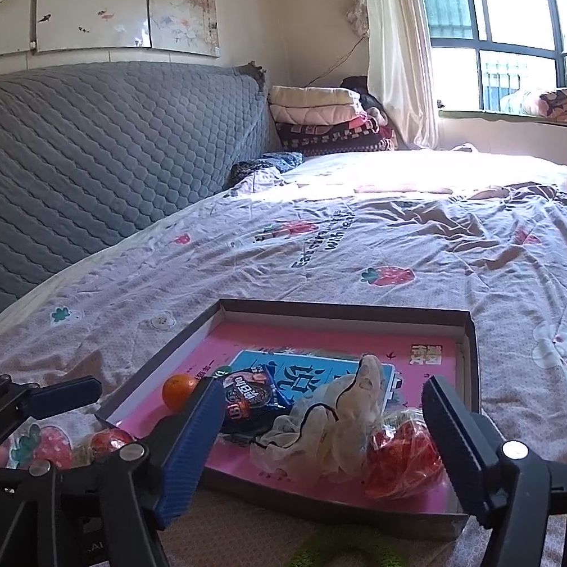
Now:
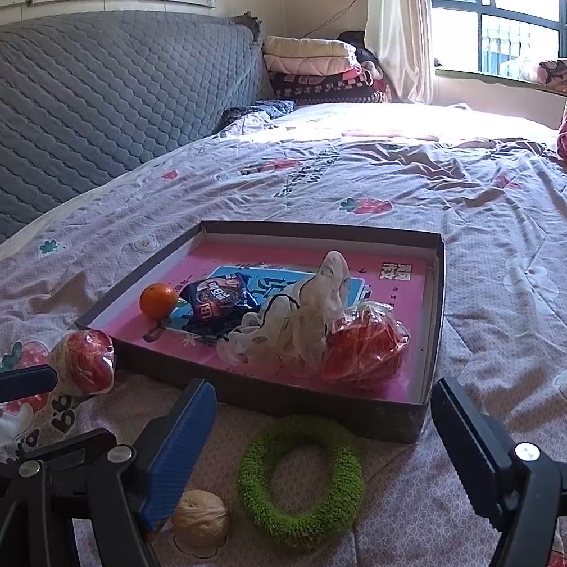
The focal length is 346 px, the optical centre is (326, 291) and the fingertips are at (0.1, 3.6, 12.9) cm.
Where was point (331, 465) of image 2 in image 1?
out of view
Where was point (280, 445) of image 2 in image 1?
[323, 555]
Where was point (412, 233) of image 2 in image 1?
[440, 312]
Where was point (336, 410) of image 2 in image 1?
[378, 520]
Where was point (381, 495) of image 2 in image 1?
out of view
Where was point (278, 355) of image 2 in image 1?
[318, 469]
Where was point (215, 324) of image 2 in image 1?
[244, 424]
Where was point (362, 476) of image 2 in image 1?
out of view
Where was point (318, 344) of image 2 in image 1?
[357, 451]
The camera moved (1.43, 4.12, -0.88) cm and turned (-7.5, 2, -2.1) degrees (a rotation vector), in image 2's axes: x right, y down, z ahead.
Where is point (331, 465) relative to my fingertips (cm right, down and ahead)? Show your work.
In image 1: out of view, so can't triangulate
Depth: about 16.2 cm
Right of the camera: about 0.3 cm
Down from the camera: about 8.9 cm
From the fingertips = (right, down, depth) - fingertips = (0.3, 8.9, 16.2) - (0.1, 3.6, 12.9) = (0.2, 5.3, 3.3) cm
Would the fingertips close on that exact spot? no
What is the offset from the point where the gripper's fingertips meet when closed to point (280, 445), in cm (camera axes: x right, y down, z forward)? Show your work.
In image 1: (323, 555)
Lens distortion: too large to triangulate
Depth: about 18.3 cm
Right of the camera: about -2.6 cm
Down from the camera: about 8.8 cm
From the fingertips = (right, down, depth) - fingertips = (-2.6, 8.8, 18.3) - (0.1, 3.6, 12.9) = (-2.7, 5.2, 5.4) cm
Would the fingertips close on that exact spot? no
